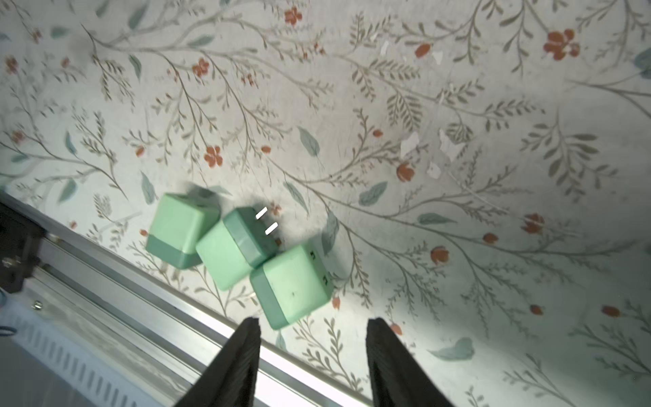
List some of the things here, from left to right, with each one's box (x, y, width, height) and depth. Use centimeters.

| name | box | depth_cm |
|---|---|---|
| silver metal rail | [0, 194, 371, 213] | 19.9 |
| green cube | [145, 194, 75, 75] | 17.0 |
| green cube | [196, 207, 82, 83] | 15.8 |
| green cube | [250, 243, 84, 87] | 14.9 |

